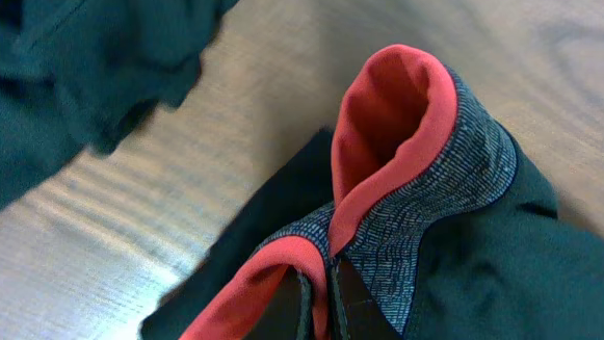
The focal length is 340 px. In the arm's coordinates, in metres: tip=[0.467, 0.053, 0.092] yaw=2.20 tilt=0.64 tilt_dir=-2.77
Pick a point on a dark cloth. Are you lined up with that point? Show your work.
Dark cloth: at (299, 183)
Going straight down, the gripper lands at: (286, 240)
Gap right in the image ≈ 0.007 m
Gap up in the image ≈ 0.032 m
Image right, in the arm's axes = (cos(yaw), sin(yaw)) = (cos(2.20), sin(2.20)) = (-0.589, 0.808)
Image up, in the arm's axes = (-sin(yaw), cos(yaw)) = (-0.808, -0.589)
Move = gap right · image right + gap up · image up = 0.007 · (-0.589, 0.808) + 0.032 · (-0.808, -0.589) = (-0.030, -0.013) m
Target = tip + move = (0.467, 0.053) + (-0.030, -0.013) = (0.437, 0.040) m
Distance to move = √((-0.030)² + (-0.013)²) = 0.033 m
Lined up (within 0.02 m)? 0.033 ≥ 0.02, so no
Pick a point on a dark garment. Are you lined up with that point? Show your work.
Dark garment: at (101, 29)
Going straight down, the gripper lands at: (286, 240)
Gap right in the image ≈ -0.090 m
Gap up in the image ≈ 0.097 m
Image right, in the arm's axes = (cos(yaw), sin(yaw)) = (cos(2.20), sin(2.20)) = (-0.589, 0.808)
Image up, in the arm's axes = (-sin(yaw), cos(yaw)) = (-0.808, -0.589)
Move = gap right · image right + gap up · image up = -0.090 · (-0.589, 0.808) + 0.097 · (-0.808, -0.589) = (-0.025, -0.130) m
Target = tip + move = (0.467, 0.053) + (-0.025, -0.130) = (0.442, -0.077) m
Distance to move = √((-0.025)² + (-0.130)²) = 0.132 m
Lined up (within 0.02 m)? 0.132 ≥ 0.02, so no
